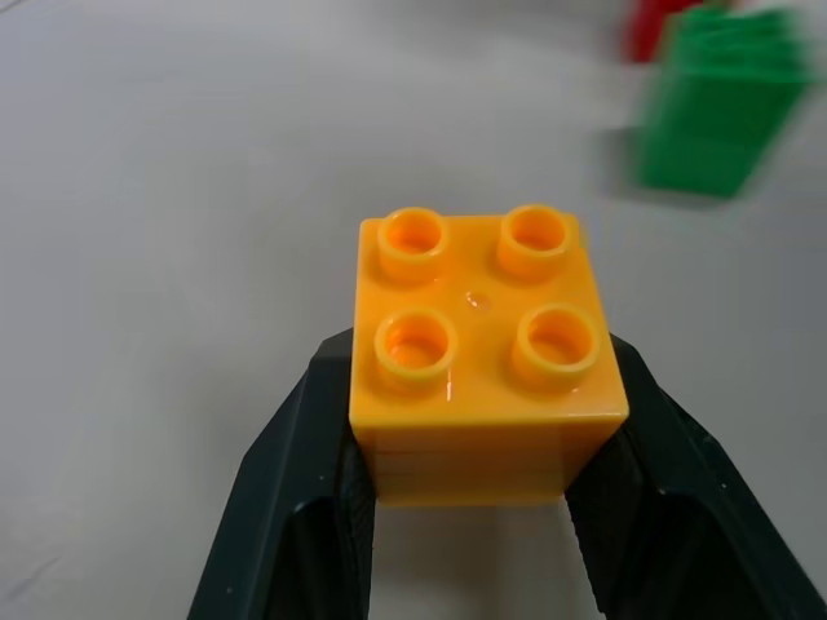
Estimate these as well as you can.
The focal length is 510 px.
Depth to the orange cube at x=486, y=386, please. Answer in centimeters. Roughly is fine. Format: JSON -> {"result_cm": 6}
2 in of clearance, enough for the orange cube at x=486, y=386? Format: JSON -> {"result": true}
